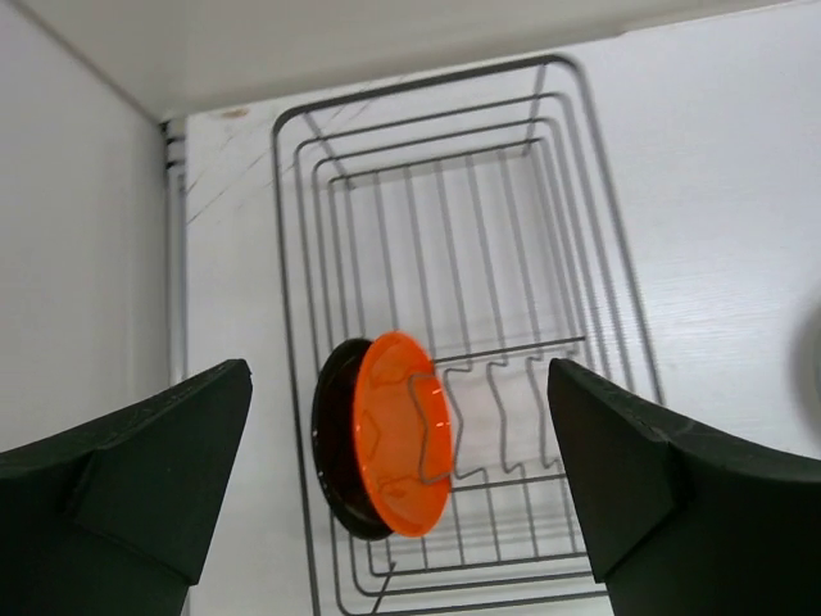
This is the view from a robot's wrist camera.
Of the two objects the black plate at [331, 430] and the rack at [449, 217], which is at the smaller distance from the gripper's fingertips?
The black plate
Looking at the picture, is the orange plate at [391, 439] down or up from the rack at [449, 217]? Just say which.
Down
